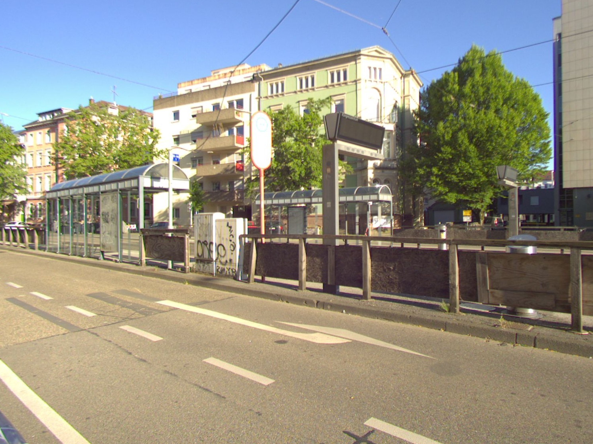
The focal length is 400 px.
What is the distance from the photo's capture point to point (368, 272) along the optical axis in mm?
6386

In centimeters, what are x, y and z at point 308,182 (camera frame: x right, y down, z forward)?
(106, -344, 3508)

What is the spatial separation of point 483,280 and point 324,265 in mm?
2704

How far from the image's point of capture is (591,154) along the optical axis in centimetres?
3198

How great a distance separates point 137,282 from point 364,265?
5.72 metres

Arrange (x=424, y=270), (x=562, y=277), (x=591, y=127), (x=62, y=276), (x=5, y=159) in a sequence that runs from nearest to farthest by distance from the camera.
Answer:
(x=562, y=277)
(x=424, y=270)
(x=62, y=276)
(x=591, y=127)
(x=5, y=159)

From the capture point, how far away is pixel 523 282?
195 inches

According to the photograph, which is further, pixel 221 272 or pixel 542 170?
pixel 542 170

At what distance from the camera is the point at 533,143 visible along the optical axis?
2999cm

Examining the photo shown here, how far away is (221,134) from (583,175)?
3397 centimetres

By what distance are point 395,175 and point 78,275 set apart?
2844 centimetres

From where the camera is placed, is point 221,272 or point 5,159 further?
point 5,159

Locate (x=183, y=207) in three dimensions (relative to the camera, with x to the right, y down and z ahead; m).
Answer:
(-12.84, -1.62, 45.54)

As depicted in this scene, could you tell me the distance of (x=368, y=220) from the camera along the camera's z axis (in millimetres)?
20234

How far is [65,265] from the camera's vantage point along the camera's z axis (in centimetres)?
1330

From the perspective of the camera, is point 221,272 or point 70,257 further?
point 70,257

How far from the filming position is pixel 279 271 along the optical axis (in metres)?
7.87

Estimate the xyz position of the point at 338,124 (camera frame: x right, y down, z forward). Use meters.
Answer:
(0.77, -1.72, 7.14)

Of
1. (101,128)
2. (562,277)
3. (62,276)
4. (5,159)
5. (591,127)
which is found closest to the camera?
(562,277)

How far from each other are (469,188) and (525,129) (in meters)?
8.02

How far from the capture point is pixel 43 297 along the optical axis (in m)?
7.81

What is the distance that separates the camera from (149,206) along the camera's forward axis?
61487mm

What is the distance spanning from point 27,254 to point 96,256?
4136 millimetres
